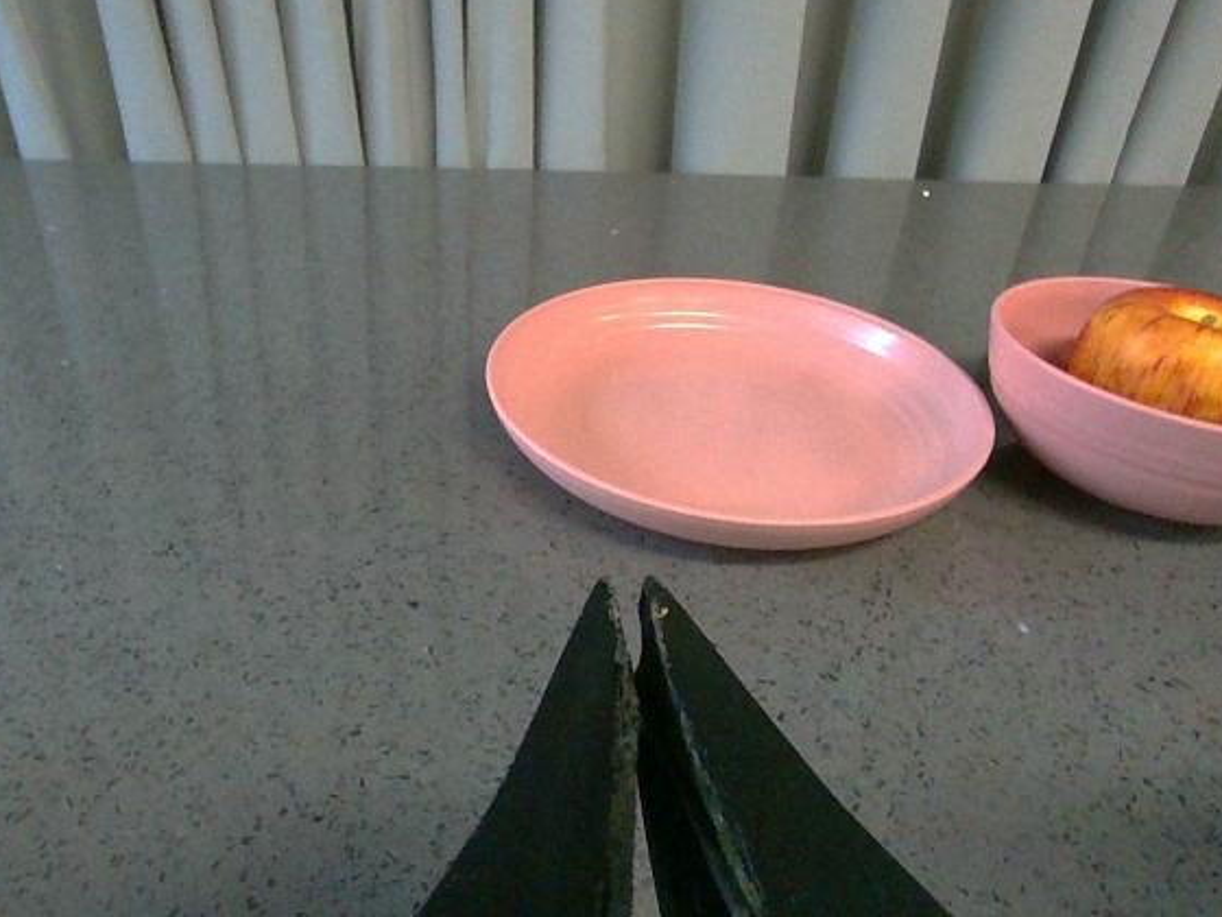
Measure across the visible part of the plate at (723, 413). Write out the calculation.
Actual span ~ 18.0 cm
Opposite edges: (487, 378), (990, 450)
Apparent span = sqrt((990 - 487)**2 + (450 - 378)**2) = 508 px
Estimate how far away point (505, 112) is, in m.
0.689
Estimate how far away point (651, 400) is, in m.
0.371
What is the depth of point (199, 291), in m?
0.481
